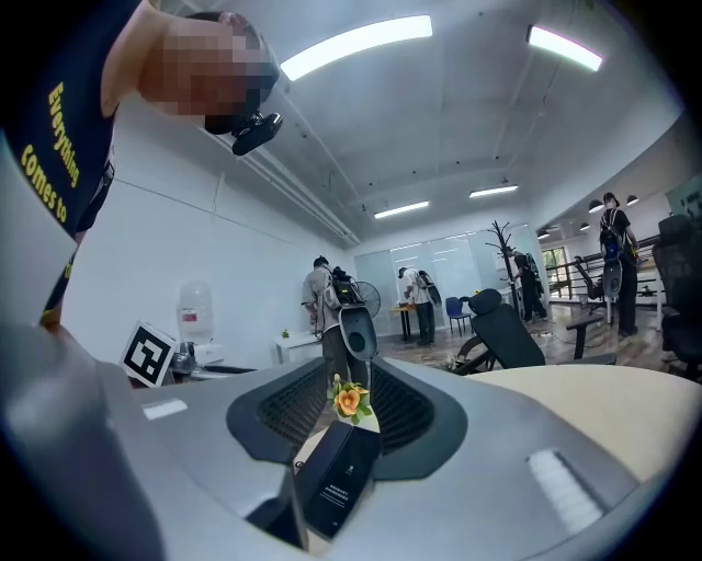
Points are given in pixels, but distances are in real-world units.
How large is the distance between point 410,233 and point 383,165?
1978 millimetres

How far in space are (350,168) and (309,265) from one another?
7.200 ft

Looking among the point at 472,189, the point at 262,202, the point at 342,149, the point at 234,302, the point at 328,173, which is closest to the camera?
the point at 234,302

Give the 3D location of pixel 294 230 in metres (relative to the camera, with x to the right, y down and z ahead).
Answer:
(-0.992, -0.849, 2.833)

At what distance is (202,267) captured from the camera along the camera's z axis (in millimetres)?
1293

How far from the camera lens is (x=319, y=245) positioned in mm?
3607

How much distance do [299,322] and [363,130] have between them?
3344 mm

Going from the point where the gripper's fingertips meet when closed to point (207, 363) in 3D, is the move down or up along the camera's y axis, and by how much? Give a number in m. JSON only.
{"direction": "down", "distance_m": 0.584}

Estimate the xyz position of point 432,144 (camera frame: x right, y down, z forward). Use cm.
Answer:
(160.0, -259.3, 249.4)

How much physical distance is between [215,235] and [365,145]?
9.254 ft

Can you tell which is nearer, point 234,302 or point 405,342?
point 234,302

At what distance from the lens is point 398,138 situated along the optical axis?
2.404 metres

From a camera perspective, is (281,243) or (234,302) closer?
(234,302)

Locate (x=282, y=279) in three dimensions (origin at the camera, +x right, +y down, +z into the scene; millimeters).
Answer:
(-998, 30, 2357)

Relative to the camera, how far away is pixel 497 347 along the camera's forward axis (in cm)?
62.6

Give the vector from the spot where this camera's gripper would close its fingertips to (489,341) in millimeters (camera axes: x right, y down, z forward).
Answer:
(703, 263, 546)

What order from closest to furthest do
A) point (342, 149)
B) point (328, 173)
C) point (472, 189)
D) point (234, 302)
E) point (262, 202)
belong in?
1. point (234, 302)
2. point (262, 202)
3. point (342, 149)
4. point (328, 173)
5. point (472, 189)

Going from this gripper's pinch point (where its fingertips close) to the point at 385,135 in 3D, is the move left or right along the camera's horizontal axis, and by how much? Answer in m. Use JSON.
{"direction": "right", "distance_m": 0.628}

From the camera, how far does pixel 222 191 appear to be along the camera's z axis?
1.553m

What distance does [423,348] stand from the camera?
273.2cm

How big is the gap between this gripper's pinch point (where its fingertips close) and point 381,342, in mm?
4077

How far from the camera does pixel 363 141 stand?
245.6cm

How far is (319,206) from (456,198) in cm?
381.4

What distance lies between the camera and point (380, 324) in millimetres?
4470

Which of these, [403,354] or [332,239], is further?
[332,239]

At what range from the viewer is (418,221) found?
4.301m

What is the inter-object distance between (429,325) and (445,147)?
142.23 inches
